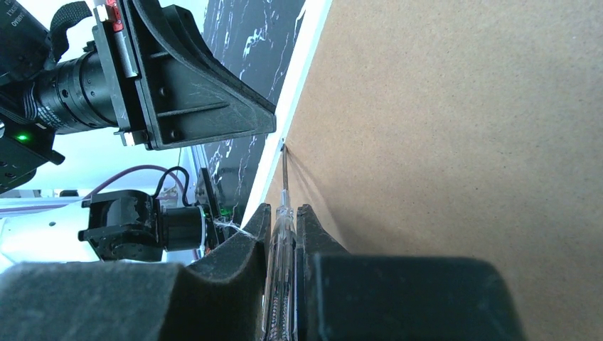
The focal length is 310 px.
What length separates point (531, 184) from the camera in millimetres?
82

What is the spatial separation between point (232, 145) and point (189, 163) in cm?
27.7

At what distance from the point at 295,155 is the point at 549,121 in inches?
5.35

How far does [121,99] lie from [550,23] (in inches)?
8.68

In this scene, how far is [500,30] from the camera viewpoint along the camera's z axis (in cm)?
8.9

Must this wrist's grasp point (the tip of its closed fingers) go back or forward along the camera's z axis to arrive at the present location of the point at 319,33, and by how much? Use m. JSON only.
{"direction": "forward", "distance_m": 0.023}

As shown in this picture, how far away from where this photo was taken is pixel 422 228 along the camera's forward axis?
4.39 inches

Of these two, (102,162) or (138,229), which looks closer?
(138,229)

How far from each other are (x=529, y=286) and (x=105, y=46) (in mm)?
244

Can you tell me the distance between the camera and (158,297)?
0.113 ft

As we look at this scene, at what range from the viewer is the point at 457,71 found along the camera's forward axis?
3.97 inches

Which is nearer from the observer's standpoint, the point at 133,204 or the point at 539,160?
the point at 539,160

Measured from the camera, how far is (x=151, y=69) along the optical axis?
8.00 inches

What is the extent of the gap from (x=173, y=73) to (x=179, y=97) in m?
0.02

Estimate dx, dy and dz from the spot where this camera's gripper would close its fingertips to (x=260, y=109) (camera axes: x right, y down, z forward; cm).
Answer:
(-2.0, -6.1, 5.8)

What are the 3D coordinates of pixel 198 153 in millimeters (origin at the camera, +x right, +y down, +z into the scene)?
(-180, -36, 538)

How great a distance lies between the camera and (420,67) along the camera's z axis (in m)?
0.11

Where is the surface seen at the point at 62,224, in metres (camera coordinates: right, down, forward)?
(-0.281, 0.060, 0.357)

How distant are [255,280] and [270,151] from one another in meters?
0.14

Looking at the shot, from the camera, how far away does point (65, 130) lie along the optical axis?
10.05 inches

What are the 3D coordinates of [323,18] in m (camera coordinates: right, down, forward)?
(0.012, -0.085, 0.168)

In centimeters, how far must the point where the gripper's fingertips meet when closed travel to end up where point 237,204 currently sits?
21.5

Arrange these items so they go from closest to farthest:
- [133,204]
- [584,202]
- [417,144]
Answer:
[584,202]
[417,144]
[133,204]

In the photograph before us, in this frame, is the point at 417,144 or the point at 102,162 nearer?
the point at 417,144

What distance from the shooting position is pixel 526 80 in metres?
0.08

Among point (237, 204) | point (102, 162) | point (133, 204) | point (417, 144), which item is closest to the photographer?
point (417, 144)

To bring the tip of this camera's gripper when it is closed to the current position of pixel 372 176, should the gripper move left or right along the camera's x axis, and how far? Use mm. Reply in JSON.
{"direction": "right", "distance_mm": 39}
